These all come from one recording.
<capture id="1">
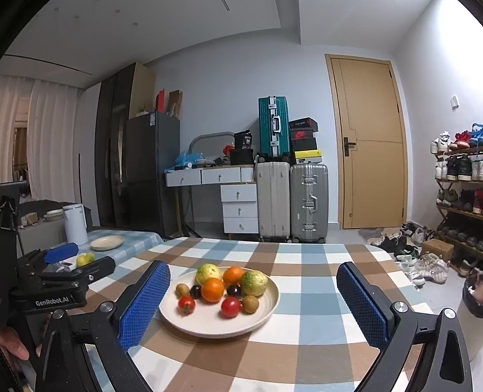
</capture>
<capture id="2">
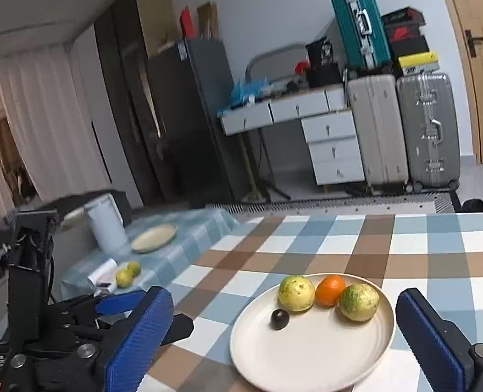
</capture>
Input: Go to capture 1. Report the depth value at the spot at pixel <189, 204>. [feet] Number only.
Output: 8.1
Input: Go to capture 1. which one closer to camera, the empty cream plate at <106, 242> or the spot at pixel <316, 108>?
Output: empty cream plate at <106, 242>
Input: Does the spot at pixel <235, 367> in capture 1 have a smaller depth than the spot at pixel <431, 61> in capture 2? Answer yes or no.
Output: Yes.
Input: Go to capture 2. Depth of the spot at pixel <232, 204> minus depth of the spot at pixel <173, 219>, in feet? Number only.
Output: 3.5
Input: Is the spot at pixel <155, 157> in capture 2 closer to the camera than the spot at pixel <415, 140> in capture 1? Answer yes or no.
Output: No.
